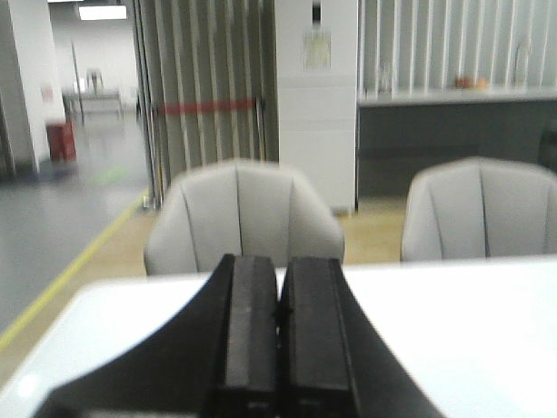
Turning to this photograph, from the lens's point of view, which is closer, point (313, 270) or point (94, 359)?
point (313, 270)

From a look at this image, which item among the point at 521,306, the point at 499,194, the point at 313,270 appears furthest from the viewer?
the point at 499,194

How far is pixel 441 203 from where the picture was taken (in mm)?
1097

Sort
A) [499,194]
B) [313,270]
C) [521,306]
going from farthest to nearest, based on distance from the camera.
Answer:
[499,194]
[521,306]
[313,270]

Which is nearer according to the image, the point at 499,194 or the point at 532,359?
the point at 532,359

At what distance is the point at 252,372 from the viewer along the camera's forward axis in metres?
0.08

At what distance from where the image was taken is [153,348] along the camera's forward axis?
76 mm

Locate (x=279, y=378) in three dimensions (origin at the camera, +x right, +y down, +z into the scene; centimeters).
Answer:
(0.0, 3.0, 8.1)

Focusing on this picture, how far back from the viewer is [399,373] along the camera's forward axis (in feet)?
0.25

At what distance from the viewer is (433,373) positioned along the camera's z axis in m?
0.63

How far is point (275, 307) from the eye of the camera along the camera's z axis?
0.10 m

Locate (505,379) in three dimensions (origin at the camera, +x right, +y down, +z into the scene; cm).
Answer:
(30.5, 22.8, 61.1)

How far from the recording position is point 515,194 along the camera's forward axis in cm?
109.4

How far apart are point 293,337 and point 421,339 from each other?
0.68m

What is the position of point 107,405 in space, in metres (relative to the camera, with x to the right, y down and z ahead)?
(-0.023, 0.026, 0.061)

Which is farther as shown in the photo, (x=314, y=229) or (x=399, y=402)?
(x=314, y=229)

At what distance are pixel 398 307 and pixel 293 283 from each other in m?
0.74

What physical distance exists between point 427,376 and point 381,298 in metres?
0.21

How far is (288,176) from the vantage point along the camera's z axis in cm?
119.8

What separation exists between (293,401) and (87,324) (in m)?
0.80

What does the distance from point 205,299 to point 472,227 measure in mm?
1135

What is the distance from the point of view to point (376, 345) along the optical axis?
8.2 centimetres

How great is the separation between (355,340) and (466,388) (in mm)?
602
